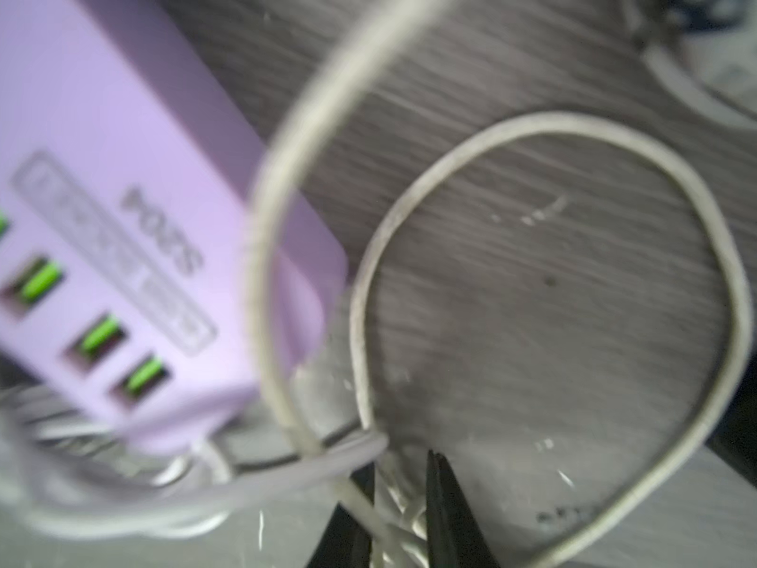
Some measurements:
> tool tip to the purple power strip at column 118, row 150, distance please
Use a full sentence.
Distance from the claw tips to the purple power strip at column 118, row 150 is estimated at 3.7 inches.
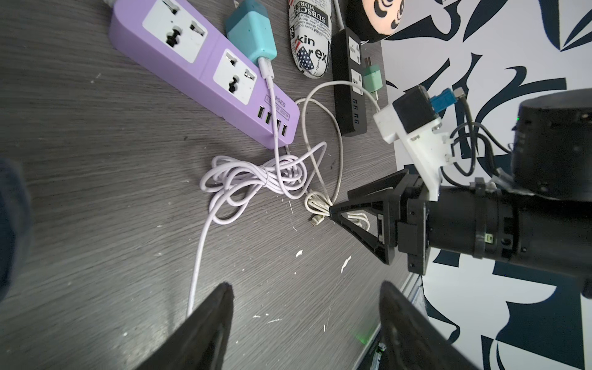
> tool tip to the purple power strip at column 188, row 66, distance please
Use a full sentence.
Distance from the claw tips to the purple power strip at column 188, row 66 is estimated at 6.4 inches.
